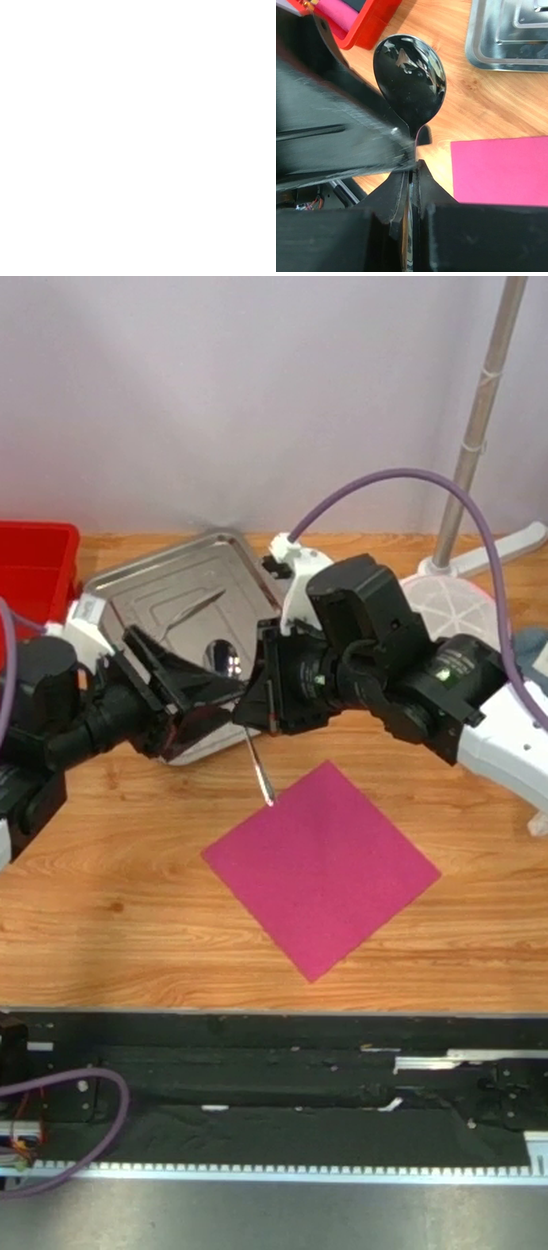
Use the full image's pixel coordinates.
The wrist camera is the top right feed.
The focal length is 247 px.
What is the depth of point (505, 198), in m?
0.354
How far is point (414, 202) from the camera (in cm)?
8.5
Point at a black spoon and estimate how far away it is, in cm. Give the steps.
Position in the image: (411, 77)
Edge pixels: (385, 39), (437, 113)
Apparent size = sqrt((437 - 385)^2 + (113 - 39)^2) = 90 px
Real size ≈ 4.1 cm
Depth = focal length * real size / apparent size = 247 * 4.1 / 90 = 11.3 cm
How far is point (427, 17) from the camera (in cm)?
41.4
